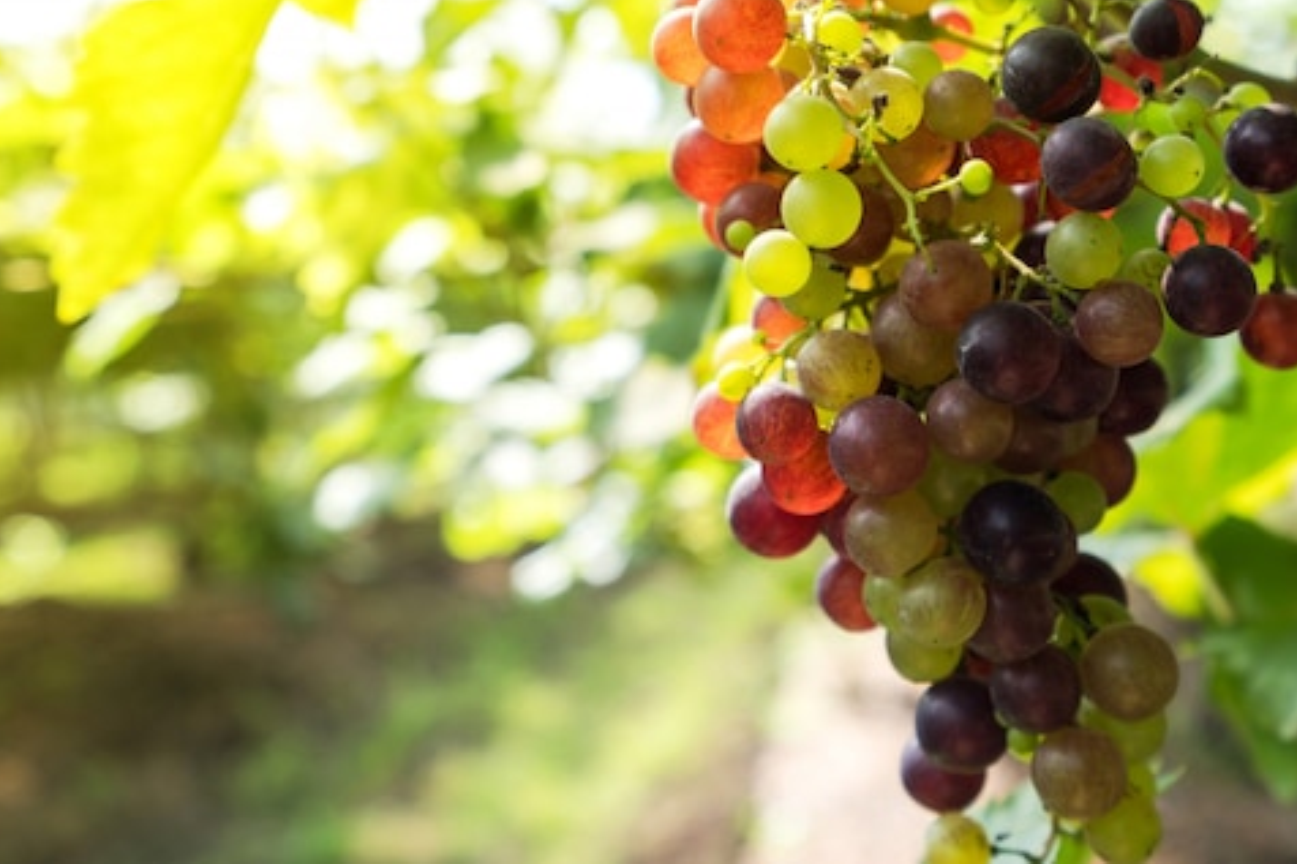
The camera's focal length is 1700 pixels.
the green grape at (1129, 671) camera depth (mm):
257
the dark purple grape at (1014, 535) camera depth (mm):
246
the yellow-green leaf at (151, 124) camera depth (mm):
320
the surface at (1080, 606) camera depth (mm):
272
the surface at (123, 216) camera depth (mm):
327
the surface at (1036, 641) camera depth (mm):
253
